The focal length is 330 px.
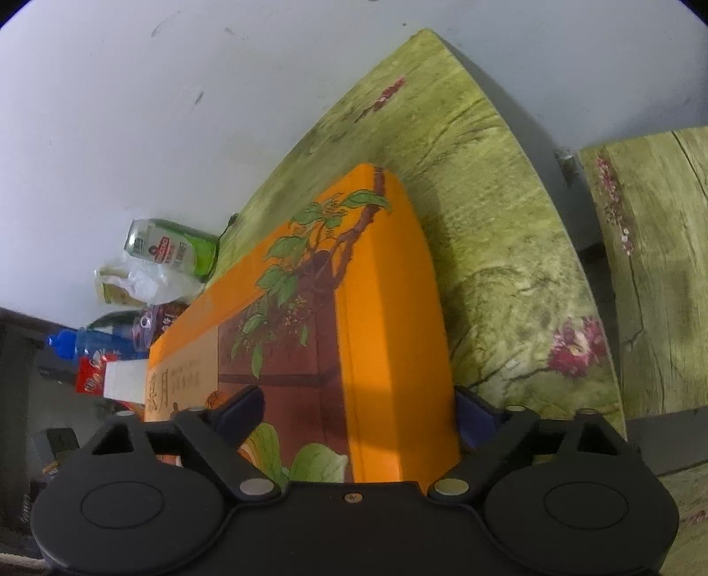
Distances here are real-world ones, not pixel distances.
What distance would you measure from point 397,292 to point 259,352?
0.086 m

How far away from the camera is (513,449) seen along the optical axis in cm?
6.7

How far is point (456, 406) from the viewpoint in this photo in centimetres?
12.3

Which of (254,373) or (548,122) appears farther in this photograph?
(548,122)

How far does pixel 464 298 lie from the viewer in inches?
6.51

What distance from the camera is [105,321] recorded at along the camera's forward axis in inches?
26.23

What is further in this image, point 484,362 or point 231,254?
point 231,254

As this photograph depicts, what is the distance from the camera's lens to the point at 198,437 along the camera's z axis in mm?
72

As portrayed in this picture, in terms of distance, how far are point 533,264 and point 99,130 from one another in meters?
0.503

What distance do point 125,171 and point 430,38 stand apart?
0.436 meters

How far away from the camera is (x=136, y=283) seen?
0.490 metres

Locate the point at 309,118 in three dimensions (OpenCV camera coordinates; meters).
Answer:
(-0.056, -0.235, 0.356)

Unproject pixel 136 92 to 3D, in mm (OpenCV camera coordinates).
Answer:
(-261, -260, 264)

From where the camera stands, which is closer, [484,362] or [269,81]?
[484,362]

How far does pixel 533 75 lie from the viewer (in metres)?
0.287

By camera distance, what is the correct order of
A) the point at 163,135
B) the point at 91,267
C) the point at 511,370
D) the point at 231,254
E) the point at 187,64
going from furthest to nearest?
the point at 91,267 → the point at 231,254 → the point at 163,135 → the point at 187,64 → the point at 511,370

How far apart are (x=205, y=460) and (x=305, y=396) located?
79 millimetres

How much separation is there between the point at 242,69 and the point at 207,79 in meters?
0.042

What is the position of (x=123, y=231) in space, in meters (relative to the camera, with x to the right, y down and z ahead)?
(-0.420, -0.145, 0.481)

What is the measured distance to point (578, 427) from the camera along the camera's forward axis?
0.070m

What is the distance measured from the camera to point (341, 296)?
0.459 feet

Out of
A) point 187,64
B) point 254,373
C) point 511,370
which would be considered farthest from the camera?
point 187,64

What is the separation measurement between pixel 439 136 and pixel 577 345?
6.49 inches
